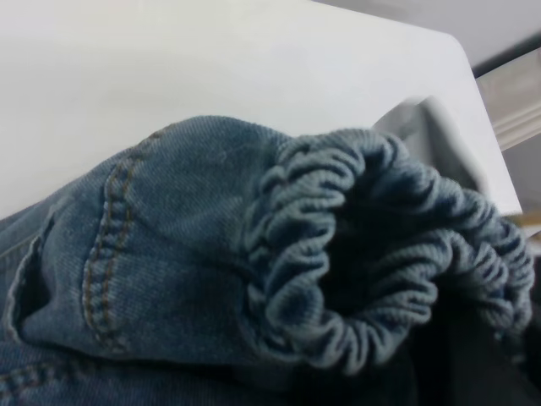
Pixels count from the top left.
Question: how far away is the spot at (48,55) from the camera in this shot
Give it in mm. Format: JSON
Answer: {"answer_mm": 366}

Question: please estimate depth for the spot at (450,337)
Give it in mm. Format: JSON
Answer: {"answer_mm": 102}

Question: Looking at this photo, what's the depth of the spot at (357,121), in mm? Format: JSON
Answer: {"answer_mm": 558}

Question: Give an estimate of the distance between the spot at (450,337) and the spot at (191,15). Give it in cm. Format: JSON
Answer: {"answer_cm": 43.1}

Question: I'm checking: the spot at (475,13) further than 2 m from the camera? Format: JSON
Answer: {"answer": false}

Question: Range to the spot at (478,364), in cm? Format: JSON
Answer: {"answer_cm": 9.3}

